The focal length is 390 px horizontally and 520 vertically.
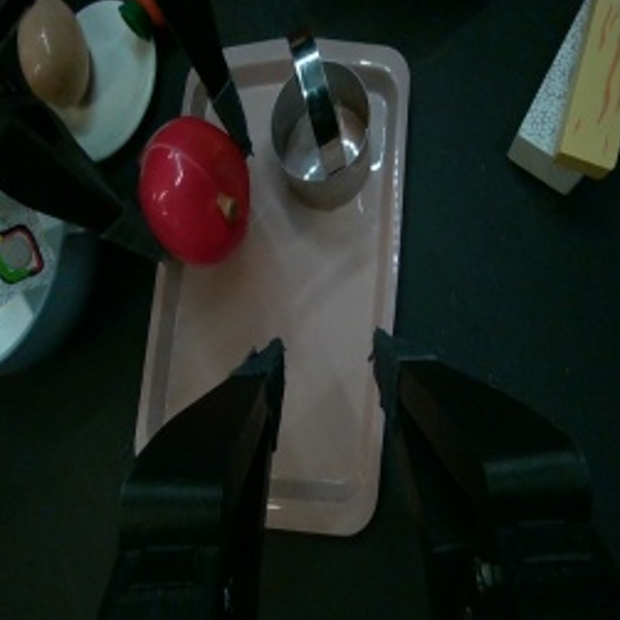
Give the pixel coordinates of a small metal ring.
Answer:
(324, 146)

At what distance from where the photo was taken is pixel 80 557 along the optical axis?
10.13 inches

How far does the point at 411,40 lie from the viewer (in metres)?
0.26

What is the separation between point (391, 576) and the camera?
0.689 ft

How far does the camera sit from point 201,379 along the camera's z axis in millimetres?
255

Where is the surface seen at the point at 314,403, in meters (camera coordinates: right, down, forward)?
(0.003, 0.042, 0.234)

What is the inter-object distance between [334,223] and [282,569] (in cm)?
15.9

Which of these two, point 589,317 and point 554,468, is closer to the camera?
point 554,468

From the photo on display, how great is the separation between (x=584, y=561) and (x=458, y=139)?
0.677 feet

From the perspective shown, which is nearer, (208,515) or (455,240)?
(208,515)

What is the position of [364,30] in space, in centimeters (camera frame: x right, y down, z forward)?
(3.7, -14.4, 26.6)

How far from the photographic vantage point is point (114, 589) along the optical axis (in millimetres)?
66

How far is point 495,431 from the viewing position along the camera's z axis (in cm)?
8.0

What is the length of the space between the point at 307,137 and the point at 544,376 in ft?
0.57

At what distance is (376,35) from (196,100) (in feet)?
0.44

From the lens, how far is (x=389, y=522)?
21.5 centimetres

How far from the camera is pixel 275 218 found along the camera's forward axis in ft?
0.85

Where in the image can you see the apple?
(196, 179)

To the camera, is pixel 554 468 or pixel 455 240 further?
pixel 455 240
